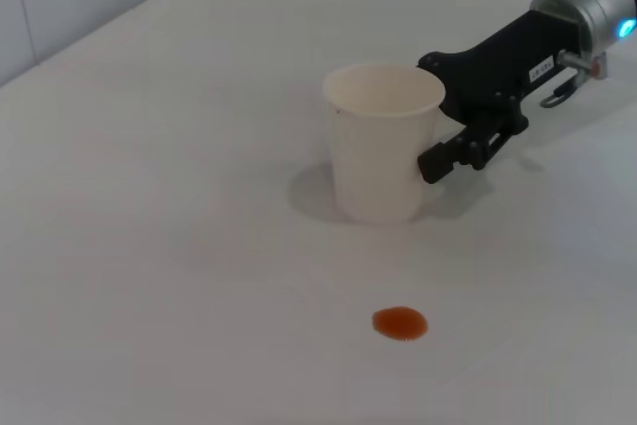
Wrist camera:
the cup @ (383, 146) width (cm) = 6
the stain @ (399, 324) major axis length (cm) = 3
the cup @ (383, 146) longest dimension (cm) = 10
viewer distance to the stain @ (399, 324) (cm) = 36
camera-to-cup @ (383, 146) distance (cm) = 41
